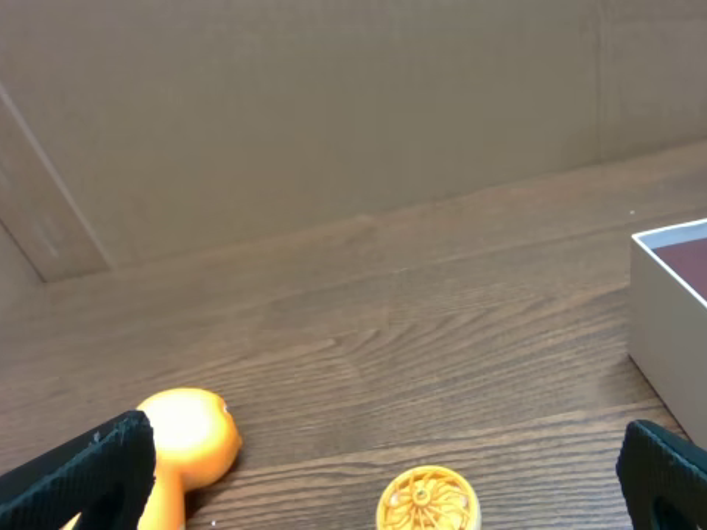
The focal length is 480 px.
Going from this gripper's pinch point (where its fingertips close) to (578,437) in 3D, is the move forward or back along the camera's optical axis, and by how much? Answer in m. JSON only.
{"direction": "forward", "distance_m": 0.170}

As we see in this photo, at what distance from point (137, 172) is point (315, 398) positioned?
15.96 inches

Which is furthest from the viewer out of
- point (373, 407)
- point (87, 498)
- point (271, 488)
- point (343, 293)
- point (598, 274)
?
point (343, 293)

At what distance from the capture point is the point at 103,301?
0.59 metres

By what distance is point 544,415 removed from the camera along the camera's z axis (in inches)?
11.17

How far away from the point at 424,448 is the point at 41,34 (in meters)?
0.57

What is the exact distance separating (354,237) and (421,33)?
235 mm

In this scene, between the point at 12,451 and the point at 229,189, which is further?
the point at 229,189

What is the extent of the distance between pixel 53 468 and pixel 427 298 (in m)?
0.37

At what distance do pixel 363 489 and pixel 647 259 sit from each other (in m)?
0.21

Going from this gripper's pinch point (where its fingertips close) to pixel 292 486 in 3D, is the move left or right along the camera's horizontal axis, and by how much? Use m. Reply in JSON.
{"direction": "left", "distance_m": 0.043}

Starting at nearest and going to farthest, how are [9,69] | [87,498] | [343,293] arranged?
[87,498] → [343,293] → [9,69]

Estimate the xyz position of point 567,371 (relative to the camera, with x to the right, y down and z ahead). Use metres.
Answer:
(0.143, 0.071, 0.307)

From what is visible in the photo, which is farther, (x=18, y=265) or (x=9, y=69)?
(x=18, y=265)

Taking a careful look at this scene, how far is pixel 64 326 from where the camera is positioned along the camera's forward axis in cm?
56.5

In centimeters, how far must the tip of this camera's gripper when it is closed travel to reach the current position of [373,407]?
24.3

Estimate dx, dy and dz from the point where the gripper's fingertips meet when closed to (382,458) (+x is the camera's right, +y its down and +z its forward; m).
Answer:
(0.011, 0.085, 0.196)

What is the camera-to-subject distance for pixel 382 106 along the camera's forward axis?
0.55 meters

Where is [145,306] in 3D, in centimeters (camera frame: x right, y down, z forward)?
(-23.2, 4.7, 55.4)

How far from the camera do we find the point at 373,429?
31.2cm

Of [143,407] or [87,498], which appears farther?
[143,407]

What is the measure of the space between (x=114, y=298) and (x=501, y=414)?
1.600ft

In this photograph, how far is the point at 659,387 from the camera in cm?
27.0

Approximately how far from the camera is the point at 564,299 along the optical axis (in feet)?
1.21

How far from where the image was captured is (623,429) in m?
0.26

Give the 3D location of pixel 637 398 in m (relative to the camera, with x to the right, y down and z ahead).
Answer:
(0.172, 0.081, 0.275)

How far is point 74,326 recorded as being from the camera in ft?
1.83
